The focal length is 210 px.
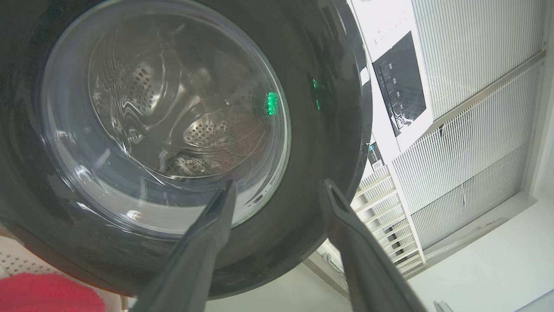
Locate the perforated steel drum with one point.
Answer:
[203,130]

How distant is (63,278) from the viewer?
348 millimetres
